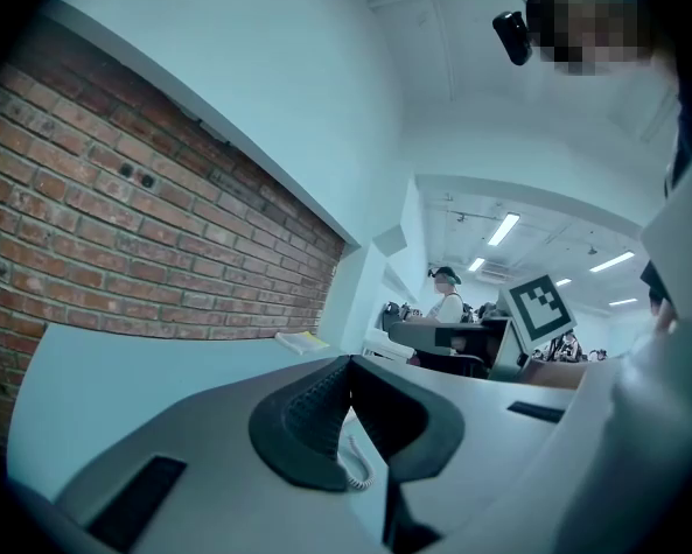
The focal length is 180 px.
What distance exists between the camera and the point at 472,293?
512.7 cm

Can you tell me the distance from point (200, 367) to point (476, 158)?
1.995m

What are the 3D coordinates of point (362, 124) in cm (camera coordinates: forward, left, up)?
(83.8, -9.7, 90.5)

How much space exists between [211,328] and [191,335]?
7.9 cm

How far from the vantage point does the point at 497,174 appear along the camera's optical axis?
0.950 m

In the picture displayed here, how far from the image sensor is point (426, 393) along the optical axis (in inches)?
2.51

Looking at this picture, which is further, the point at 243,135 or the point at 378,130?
the point at 378,130

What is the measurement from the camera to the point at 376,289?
4.745ft

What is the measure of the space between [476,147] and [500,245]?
3607 mm

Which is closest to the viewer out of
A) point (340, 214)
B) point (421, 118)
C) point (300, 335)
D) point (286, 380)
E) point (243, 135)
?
point (286, 380)

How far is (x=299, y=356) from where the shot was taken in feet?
2.501

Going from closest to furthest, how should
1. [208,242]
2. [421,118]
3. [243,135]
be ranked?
[243,135] < [208,242] < [421,118]

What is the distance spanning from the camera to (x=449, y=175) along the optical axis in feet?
3.692

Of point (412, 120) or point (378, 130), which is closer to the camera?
point (378, 130)

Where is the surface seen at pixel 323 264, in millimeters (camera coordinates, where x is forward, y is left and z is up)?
(1094, 139, 80)

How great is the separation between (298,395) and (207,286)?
0.657 metres

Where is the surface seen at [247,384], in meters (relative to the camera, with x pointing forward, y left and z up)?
(0.070, 0.045, -0.050)

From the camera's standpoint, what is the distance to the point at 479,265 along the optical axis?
4384 mm

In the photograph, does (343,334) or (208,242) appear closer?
(208,242)

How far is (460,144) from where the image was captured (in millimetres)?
1107

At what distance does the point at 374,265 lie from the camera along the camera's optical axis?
1302 mm

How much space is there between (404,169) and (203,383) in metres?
1.587

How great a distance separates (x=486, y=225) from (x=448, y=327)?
4088 mm
